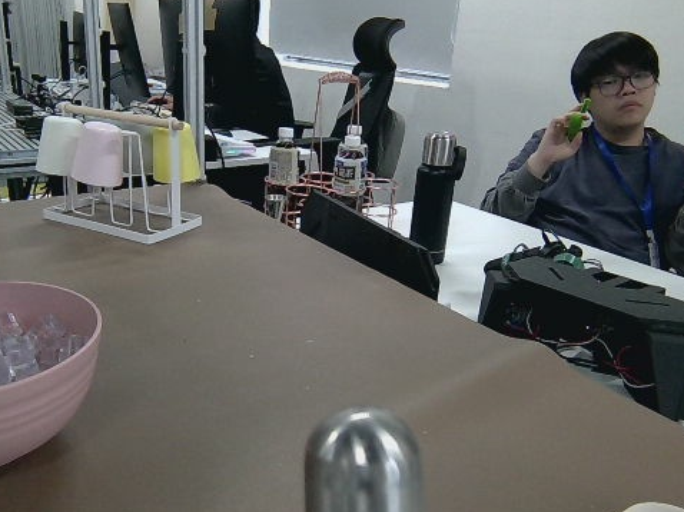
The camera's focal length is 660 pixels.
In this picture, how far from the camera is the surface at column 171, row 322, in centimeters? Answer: The surface at column 171, row 322 appears at a camera distance of 73.5 centimeters.
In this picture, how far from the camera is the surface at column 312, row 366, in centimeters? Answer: The surface at column 312, row 366 appears at a camera distance of 66.2 centimeters.
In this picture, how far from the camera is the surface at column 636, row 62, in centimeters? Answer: The surface at column 636, row 62 appears at a camera distance of 170.1 centimeters.
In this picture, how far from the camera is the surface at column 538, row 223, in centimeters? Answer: The surface at column 538, row 223 appears at a camera distance of 180.1 centimeters.
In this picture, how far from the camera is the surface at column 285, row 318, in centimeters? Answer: The surface at column 285, row 318 appears at a camera distance of 76.3 centimeters.
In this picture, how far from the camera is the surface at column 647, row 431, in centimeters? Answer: The surface at column 647, row 431 appears at a camera distance of 59.4 centimeters.
